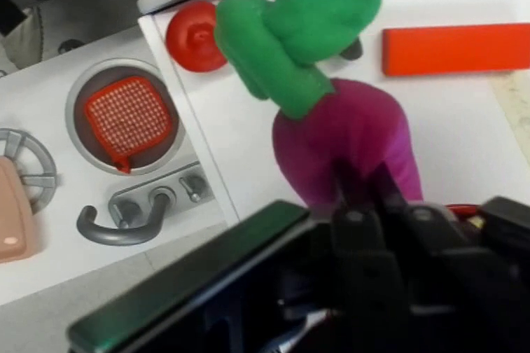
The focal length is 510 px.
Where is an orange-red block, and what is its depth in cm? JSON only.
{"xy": [471, 48], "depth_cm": 32.5}
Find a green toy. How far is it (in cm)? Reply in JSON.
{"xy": [281, 34], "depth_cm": 15.8}
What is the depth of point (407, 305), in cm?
8.9
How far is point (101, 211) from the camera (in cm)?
72.4
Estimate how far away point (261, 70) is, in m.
0.167
